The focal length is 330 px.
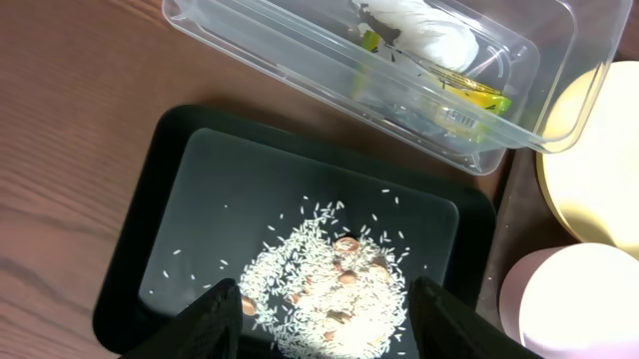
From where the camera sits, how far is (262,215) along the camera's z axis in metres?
0.278

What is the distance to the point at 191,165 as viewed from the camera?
0.276 metres

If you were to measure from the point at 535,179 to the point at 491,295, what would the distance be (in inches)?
4.49

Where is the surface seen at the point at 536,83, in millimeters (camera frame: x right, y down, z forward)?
(176, -80, 263)

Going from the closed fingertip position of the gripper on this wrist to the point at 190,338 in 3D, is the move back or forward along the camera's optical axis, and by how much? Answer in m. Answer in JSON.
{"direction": "back", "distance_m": 0.027}

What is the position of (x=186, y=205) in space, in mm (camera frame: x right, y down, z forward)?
(-115, 22, 274)

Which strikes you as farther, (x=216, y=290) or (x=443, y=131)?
(x=443, y=131)

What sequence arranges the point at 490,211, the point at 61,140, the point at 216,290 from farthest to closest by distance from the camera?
1. the point at 61,140
2. the point at 490,211
3. the point at 216,290

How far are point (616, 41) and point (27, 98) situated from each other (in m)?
0.446

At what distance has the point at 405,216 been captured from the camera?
0.287 m

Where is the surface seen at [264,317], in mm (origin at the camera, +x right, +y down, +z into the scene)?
(-49, 116, 272)

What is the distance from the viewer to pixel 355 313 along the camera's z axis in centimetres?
27.4

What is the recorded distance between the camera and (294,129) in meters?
0.287

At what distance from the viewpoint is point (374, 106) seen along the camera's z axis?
0.280 m

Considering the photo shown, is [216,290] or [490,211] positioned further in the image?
[490,211]

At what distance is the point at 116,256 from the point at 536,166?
14.20 inches

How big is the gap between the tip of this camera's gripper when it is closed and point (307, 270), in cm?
18.6

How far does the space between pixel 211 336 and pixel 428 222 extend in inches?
9.52

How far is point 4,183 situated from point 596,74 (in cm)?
44.8

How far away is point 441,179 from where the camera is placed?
0.268 metres

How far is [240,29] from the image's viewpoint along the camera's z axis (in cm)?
25.2

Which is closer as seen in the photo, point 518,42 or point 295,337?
point 295,337

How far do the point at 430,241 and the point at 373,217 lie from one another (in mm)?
55

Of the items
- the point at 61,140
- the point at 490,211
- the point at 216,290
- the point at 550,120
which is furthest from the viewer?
the point at 61,140

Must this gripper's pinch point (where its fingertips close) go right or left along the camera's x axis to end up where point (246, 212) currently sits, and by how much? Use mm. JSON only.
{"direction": "left", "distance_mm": 64}

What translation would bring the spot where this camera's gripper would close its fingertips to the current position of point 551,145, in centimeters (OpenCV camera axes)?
(14.1, -5.5, 10.0)

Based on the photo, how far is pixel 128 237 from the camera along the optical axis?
0.245 m
